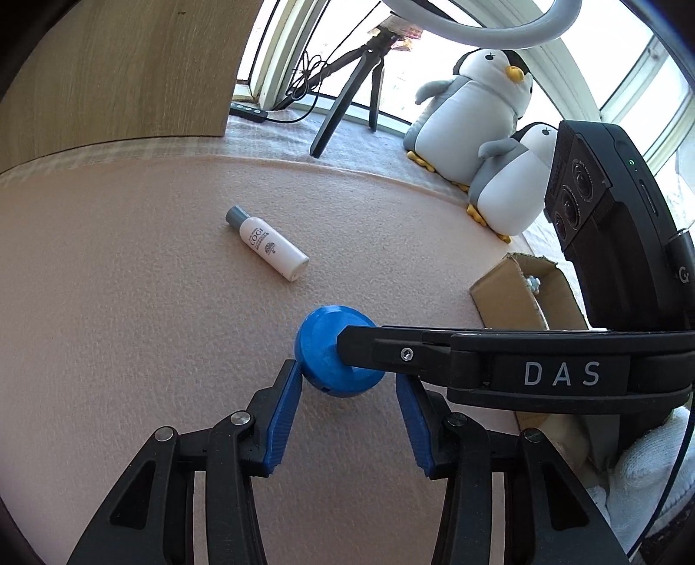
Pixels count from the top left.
**Question:** Which is nearer to us in this shot, the surface at (260, 290) or the surface at (405, 237)?
(1) the surface at (405, 237) (2) the surface at (260, 290)
**Answer:** (2)

**Question:** If I'm looking through this camera, how far away is the surface at (253, 313)?
(1) 0.335 meters (2) 0.160 meters (3) 0.076 meters (4) 0.036 meters
**Answer:** (2)

**Question:** Tell me if the surface at (391, 398) is farther away than the surface at (180, 383).
(1) Yes (2) No
**Answer:** (1)

**Question:** What distance separates the surface at (432, 230) from the camera?
(1) 0.298 meters (2) 0.448 meters (3) 0.198 meters
**Answer:** (1)

**Question:** What depth does the camera see the surface at (256, 421) at?
(1) 0.076 meters (2) 0.121 meters
**Answer:** (1)

**Question:** need distance the surface at (180, 383) to the surface at (253, 313)
(1) 0.063 meters (2) 0.113 meters (3) 0.203 meters
**Answer:** (1)

